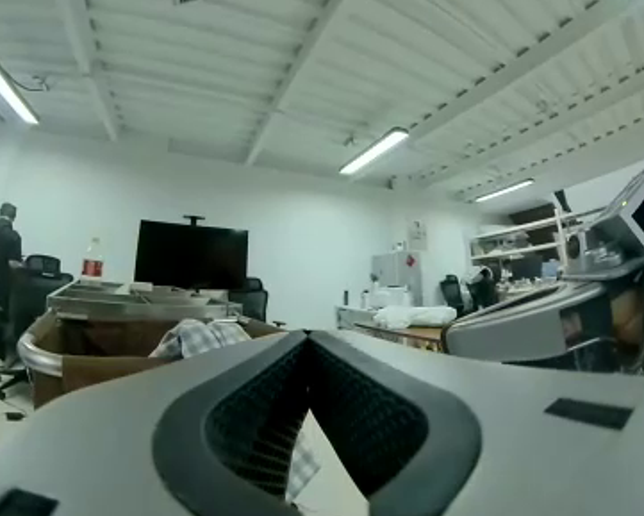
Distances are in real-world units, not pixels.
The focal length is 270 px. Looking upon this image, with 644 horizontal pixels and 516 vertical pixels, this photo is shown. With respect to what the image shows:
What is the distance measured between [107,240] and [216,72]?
89.33 inches

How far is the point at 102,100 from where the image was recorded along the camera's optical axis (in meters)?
1.878

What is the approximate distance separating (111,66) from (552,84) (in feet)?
14.676

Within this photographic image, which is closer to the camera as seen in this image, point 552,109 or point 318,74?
point 318,74

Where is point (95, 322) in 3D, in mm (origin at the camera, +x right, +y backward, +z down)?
(-435, -439, 147)

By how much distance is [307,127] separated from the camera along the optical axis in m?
2.898

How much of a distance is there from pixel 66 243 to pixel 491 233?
711.3 cm

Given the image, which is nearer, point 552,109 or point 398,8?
point 398,8

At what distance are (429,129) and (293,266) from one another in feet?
8.087

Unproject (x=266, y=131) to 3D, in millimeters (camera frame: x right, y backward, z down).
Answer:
(-615, -2691, -1381)

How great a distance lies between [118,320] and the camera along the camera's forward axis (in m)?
0.473

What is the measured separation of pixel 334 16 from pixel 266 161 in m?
2.479

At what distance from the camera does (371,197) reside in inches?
171.61

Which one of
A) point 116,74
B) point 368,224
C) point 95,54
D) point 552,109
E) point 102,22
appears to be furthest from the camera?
point 368,224

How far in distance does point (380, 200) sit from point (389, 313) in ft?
8.418

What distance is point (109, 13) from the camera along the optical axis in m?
1.102

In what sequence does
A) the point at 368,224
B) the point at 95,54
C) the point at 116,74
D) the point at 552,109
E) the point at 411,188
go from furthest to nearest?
1. the point at 411,188
2. the point at 368,224
3. the point at 552,109
4. the point at 116,74
5. the point at 95,54

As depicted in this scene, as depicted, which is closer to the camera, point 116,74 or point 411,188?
point 116,74

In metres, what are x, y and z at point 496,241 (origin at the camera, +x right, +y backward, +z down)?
(3.751, -5.279, -0.210)

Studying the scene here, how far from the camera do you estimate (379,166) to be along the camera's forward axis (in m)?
4.130

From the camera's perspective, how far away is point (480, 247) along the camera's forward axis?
5418 millimetres

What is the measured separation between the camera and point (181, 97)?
223.1 cm

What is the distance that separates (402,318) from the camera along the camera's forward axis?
2266mm
